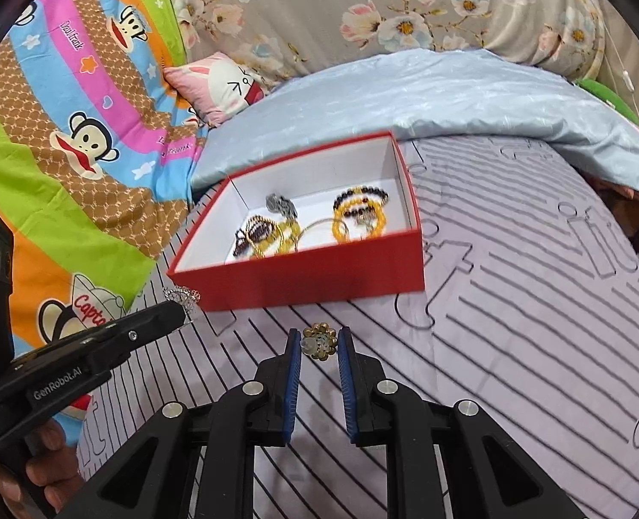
[INFO] camera proximity the grey striped mat at (510, 327) vs the round gold flower-shaped brooch at (319, 341): round gold flower-shaped brooch
[INFO] the red cardboard box at (309, 280) observed depth (metres): 0.205
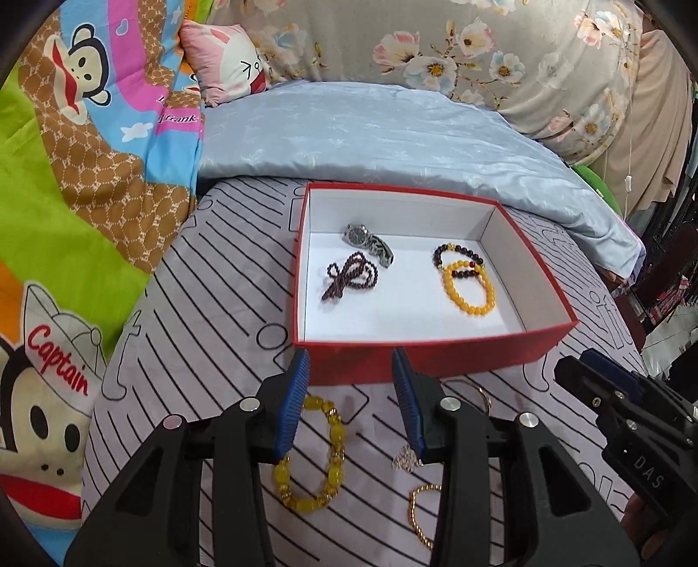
[INFO] camera proximity the silver watch at (369, 242) vs the red box at (436, 356): red box
[INFO] the blue quilt at (371, 135) observed depth (metres): 0.467
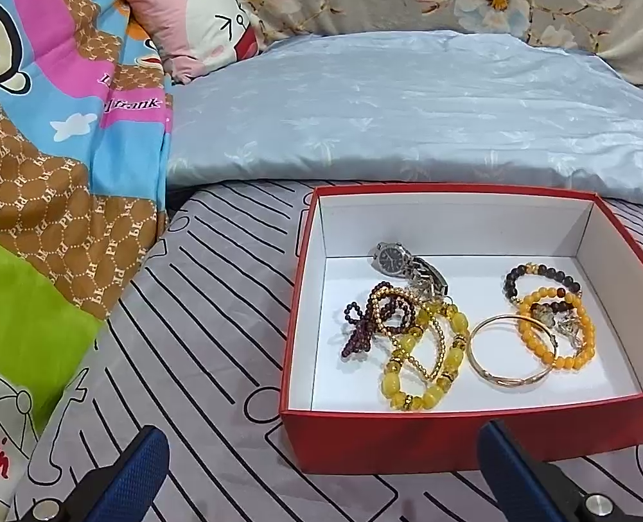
[INFO] camera proximity the watch at (406, 266) vs the pale blue quilt at (448, 106): watch
[INFO] the red box at (437, 442) observed depth (metres): 0.151
